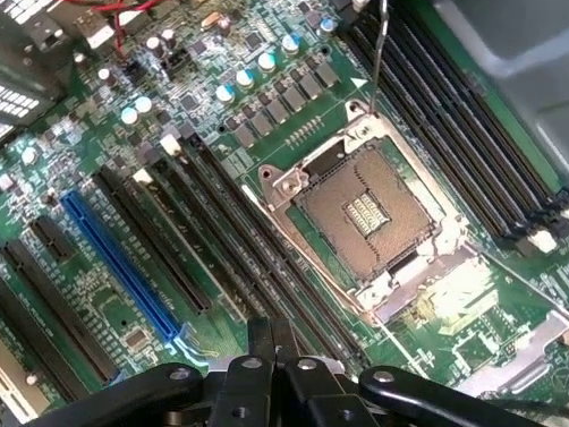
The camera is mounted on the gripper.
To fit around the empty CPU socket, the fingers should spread 4.9 cm.
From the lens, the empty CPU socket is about 22.9 cm away.
